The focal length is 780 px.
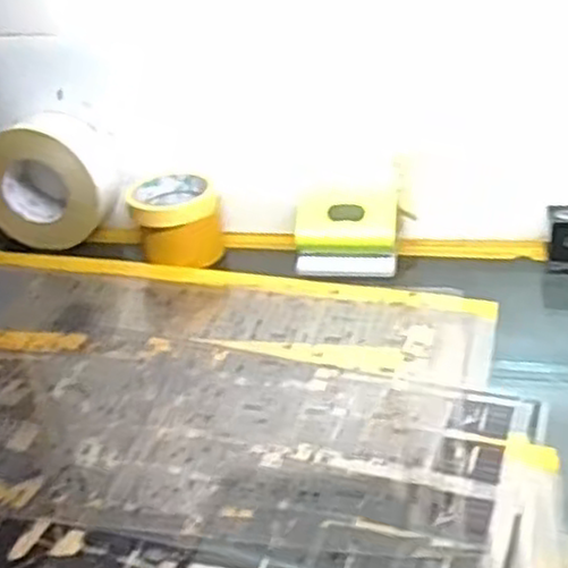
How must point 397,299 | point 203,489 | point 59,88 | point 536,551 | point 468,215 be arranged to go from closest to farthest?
point 536,551, point 203,489, point 397,299, point 59,88, point 468,215

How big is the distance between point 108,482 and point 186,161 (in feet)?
1.47

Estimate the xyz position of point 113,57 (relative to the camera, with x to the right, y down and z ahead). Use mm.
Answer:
(-188, -251, 855)

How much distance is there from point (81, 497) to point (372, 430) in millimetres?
210

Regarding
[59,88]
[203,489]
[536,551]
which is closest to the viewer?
[536,551]

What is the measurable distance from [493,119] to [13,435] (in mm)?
619

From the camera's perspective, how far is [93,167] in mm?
851

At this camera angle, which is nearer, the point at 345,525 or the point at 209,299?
the point at 345,525

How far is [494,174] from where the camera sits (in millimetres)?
922

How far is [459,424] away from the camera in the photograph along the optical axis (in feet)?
1.91

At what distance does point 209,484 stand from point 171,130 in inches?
18.63

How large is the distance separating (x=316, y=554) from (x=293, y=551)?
1.5 cm

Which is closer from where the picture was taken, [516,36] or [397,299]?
[397,299]

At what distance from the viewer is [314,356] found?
2.222 feet

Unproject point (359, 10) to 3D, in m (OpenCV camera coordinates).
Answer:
(0.086, -0.308, 0.863)

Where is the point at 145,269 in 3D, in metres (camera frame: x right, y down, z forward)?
(-0.155, -0.017, 0.882)

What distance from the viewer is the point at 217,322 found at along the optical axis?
730 mm

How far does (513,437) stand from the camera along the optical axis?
0.56 m

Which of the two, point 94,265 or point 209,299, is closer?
point 209,299

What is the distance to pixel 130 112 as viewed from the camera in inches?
34.32

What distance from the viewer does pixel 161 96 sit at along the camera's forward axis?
0.88 metres

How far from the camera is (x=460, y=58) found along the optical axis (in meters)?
0.88

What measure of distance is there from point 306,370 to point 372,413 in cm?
7.6
